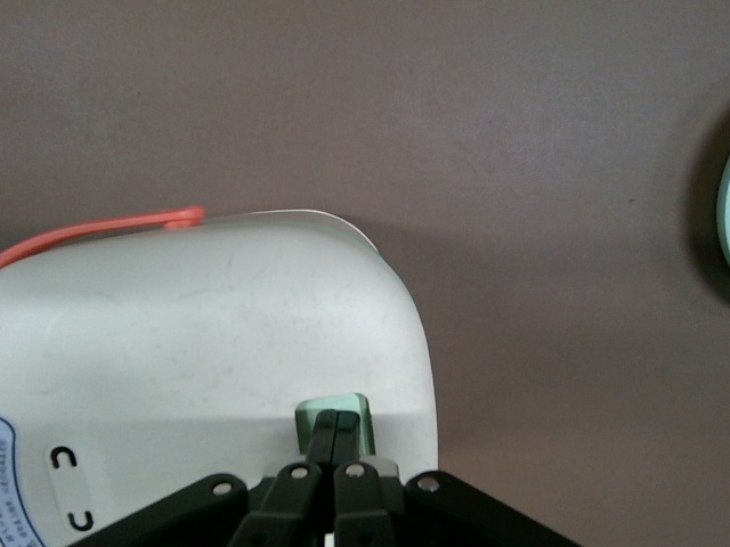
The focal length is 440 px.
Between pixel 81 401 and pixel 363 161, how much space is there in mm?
227

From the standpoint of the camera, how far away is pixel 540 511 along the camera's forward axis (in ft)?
1.252

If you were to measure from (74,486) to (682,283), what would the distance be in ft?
1.335

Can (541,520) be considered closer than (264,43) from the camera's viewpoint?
No

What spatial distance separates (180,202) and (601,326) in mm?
335

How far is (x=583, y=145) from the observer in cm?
32.0

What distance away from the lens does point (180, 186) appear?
0.309 metres

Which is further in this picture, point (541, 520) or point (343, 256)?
point (541, 520)

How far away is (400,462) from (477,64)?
0.874 feet

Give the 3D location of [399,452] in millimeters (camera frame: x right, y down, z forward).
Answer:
(11, 66, 161)

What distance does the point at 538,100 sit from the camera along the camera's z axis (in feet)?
1.022

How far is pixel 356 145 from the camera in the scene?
31.0 cm

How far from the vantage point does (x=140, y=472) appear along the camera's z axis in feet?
0.499

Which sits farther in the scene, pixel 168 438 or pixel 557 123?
pixel 557 123

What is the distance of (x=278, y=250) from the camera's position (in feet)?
0.494

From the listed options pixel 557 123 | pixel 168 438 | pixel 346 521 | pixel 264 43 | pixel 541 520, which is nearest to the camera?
pixel 346 521

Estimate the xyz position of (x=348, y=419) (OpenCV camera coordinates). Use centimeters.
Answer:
(-0.7, 4.8, 14.3)

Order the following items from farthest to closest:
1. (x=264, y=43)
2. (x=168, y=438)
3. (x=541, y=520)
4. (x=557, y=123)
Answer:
(x=541, y=520)
(x=557, y=123)
(x=264, y=43)
(x=168, y=438)

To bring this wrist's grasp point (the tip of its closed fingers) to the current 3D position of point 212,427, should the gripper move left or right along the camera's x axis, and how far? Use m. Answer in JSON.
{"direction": "left", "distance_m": 0.044}

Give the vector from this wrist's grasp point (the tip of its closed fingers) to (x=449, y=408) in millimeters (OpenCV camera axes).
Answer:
(75, 56, 201)

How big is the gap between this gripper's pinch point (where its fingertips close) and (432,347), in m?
0.199

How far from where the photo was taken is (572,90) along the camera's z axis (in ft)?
1.022

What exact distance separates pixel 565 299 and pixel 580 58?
0.576ft

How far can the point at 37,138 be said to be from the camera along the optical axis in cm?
29.7

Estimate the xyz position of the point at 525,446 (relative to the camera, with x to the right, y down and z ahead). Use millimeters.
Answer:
(131, 145, 367)

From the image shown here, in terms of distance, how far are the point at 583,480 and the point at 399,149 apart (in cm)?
32.1

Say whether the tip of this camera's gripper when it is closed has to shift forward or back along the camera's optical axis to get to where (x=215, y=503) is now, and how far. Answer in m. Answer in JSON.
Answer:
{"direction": "back", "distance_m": 0.058}
